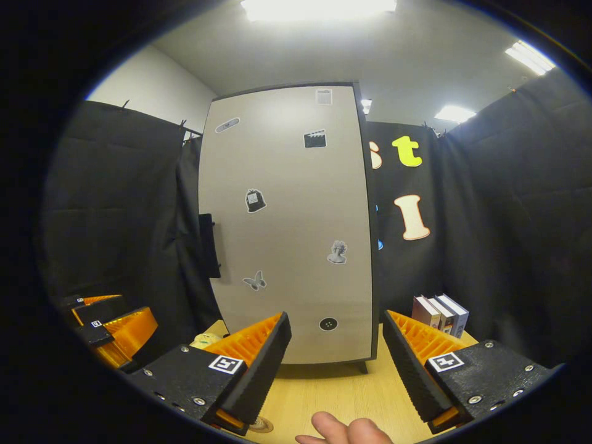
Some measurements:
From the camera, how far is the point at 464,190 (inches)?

Roughly 30.5in.

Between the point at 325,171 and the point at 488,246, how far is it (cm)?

It's about 91.6cm.

